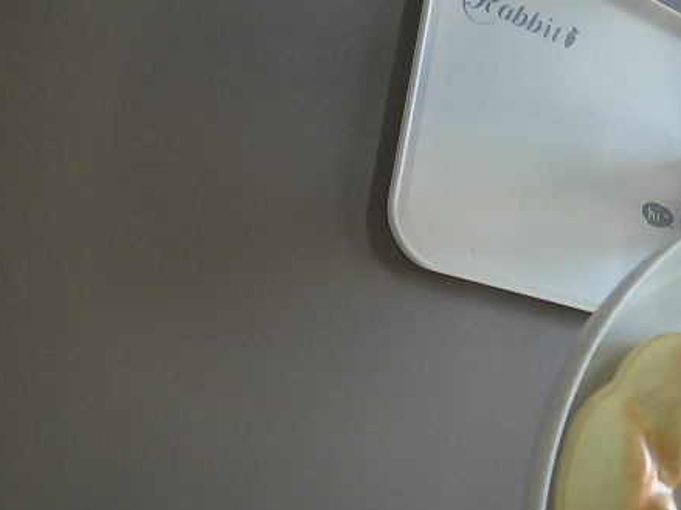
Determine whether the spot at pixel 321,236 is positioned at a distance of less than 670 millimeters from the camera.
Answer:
Yes.
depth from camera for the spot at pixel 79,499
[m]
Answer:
Roughly 0.327 meters.
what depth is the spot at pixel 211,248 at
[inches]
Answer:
Roughly 14.3 inches.
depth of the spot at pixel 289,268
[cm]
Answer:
Roughly 37.8 centimeters.
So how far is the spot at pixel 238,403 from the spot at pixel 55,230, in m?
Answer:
Roughly 0.119 meters.
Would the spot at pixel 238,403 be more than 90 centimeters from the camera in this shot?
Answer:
No.
